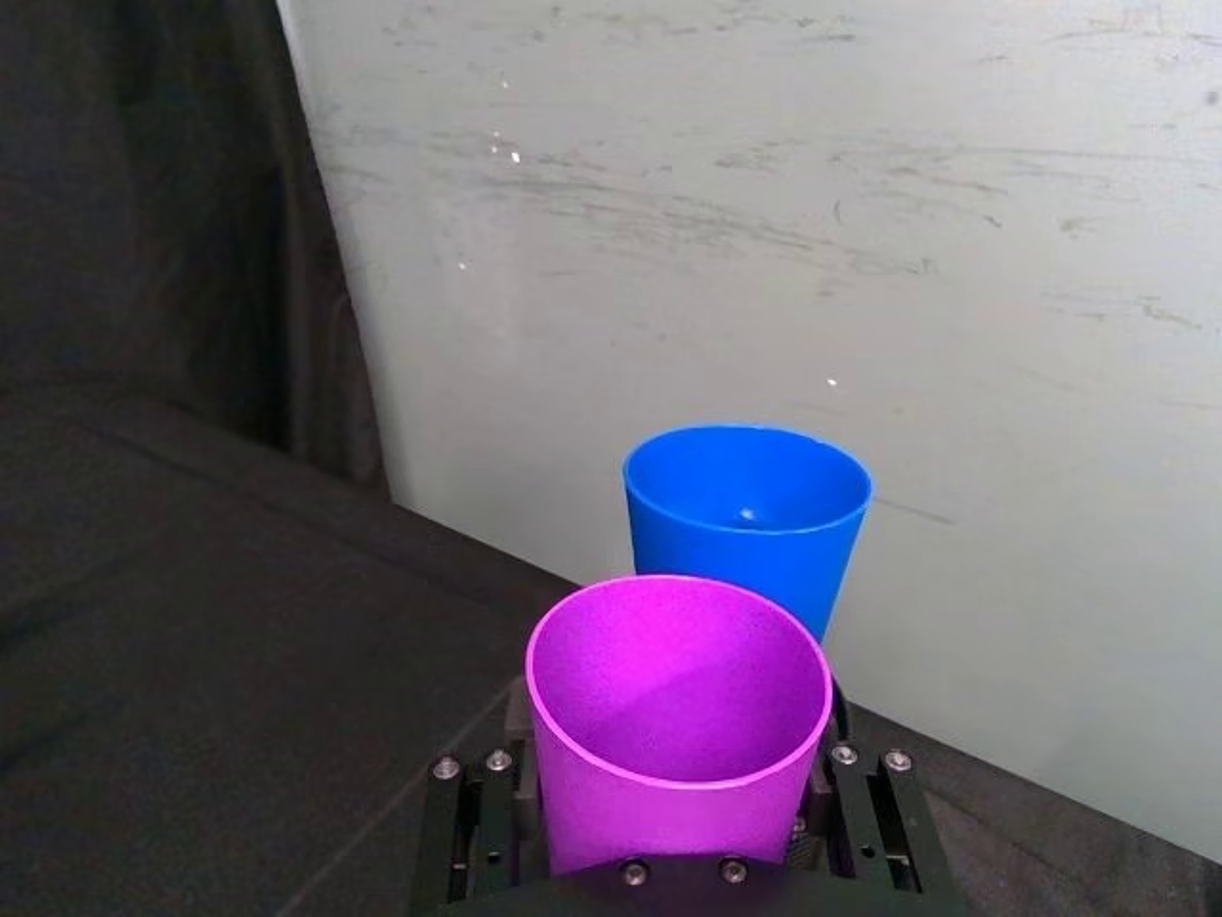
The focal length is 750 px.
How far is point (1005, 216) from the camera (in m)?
0.469
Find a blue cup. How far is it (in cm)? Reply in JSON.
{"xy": [757, 507], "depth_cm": 22.8}
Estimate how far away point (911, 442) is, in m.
0.568
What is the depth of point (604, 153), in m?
0.627
